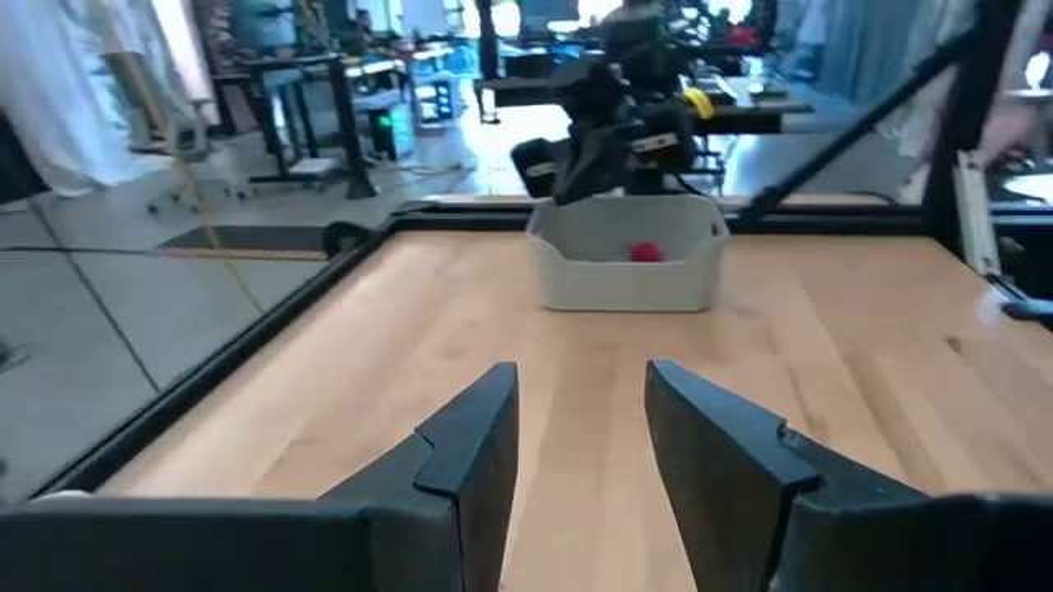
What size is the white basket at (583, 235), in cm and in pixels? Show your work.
Real size ≈ 17.9 cm
Opposite edges: (532, 254), (721, 254)
Apparent size = 721 - 532 = 189 px
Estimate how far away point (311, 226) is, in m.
3.54
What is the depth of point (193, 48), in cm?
420.9
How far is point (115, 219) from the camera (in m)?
3.99
